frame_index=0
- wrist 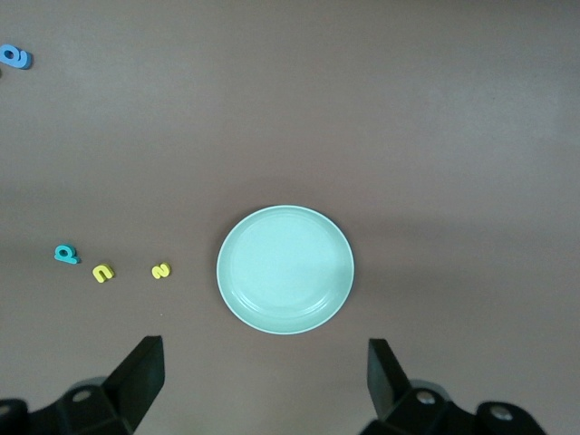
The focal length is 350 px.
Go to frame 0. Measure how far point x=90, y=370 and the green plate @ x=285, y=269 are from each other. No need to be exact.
14 in
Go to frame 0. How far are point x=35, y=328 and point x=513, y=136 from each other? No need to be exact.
30 in
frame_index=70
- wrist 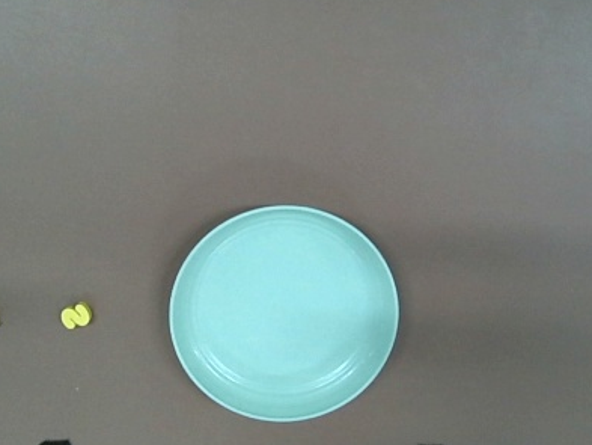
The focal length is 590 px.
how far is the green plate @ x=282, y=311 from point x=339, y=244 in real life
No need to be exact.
3 in
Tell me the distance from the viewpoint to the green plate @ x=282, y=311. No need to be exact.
21 in
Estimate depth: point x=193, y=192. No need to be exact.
20 in
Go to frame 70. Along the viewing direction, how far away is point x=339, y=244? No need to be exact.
20 in
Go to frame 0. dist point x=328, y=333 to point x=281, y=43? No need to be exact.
17 in
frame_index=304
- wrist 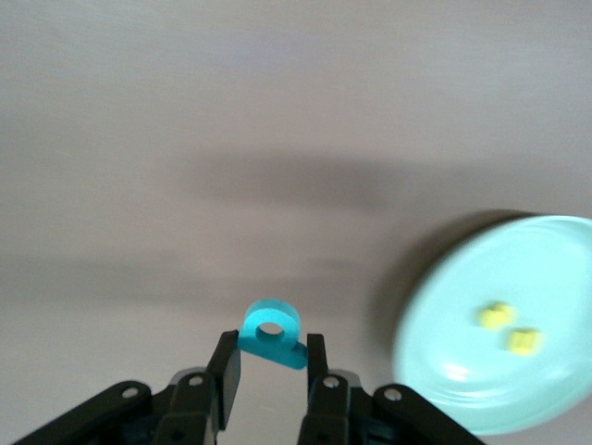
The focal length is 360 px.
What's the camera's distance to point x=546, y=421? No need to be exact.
14 in
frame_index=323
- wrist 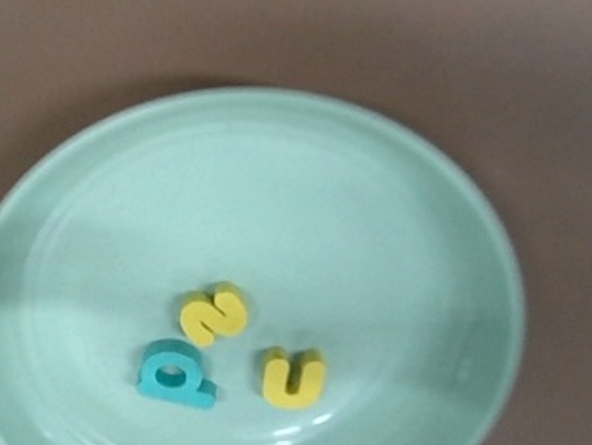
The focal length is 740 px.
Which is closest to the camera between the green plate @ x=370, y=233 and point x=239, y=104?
point x=239, y=104
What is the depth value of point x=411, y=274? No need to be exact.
11 in
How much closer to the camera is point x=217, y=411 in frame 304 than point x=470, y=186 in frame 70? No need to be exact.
15 in
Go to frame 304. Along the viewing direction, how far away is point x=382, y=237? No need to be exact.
10 in
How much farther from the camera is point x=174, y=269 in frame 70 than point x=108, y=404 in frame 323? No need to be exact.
9 in
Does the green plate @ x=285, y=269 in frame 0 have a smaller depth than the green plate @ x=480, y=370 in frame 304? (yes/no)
no
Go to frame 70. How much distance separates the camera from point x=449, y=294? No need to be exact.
21 in
